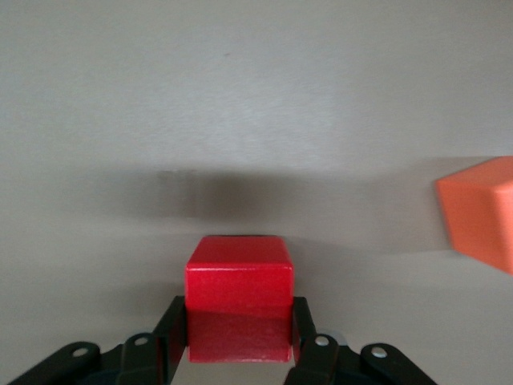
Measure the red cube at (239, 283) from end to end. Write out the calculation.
Physical span ~ 6.5 cm
Endpoints: (239, 236), (239, 361)
Apparent span = 361 - 236 = 125 px
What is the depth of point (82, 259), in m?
0.185
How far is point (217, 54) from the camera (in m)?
0.173
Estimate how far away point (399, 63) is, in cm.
17.9
